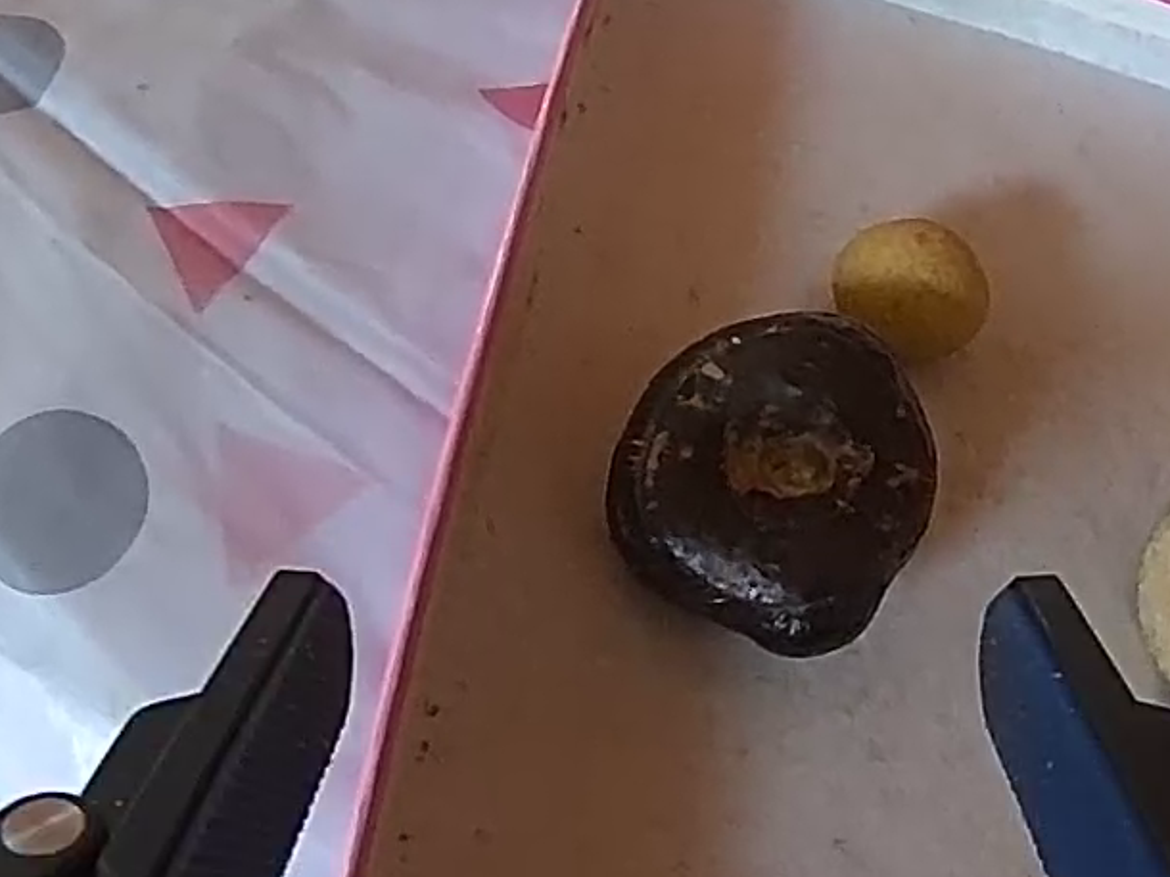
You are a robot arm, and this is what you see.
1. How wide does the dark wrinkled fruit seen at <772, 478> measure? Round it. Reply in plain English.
The breadth of the dark wrinkled fruit seen at <772, 478> is about 4 centimeters.
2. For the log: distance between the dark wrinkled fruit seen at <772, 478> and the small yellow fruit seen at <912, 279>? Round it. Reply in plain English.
In the real scene, the dark wrinkled fruit seen at <772, 478> and the small yellow fruit seen at <912, 279> are separated by 5 centimeters, point to point.
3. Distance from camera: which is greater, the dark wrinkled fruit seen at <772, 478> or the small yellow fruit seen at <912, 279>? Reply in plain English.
Between the dark wrinkled fruit seen at <772, 478> and the small yellow fruit seen at <912, 279>, the object deeper in the scene is the small yellow fruit.
